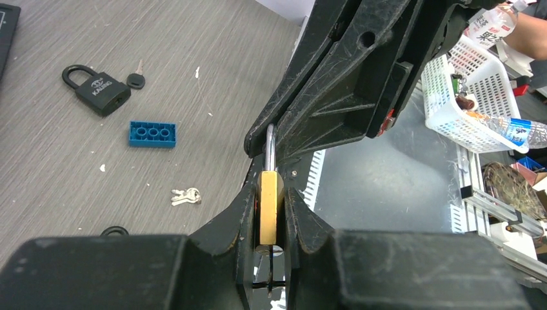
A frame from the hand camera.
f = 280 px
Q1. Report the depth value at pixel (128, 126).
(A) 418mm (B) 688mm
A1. A

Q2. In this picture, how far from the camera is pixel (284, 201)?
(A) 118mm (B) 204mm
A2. A

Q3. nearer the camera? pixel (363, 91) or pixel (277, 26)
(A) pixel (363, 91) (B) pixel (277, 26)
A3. A

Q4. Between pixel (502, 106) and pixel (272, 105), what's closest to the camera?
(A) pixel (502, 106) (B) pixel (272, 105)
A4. B

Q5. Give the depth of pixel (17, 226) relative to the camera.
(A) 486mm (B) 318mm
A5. B

